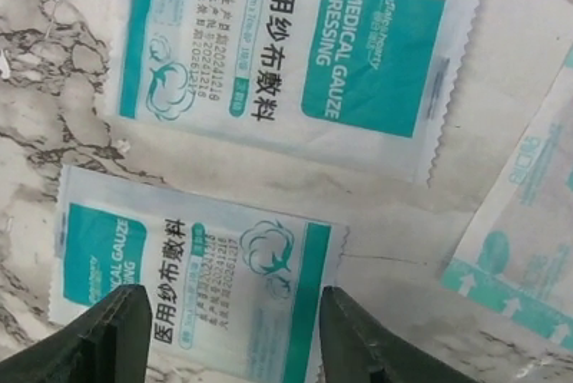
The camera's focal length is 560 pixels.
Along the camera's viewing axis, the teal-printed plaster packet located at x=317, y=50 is 156 mm out.
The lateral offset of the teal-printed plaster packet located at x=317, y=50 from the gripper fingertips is 24 mm to the right.
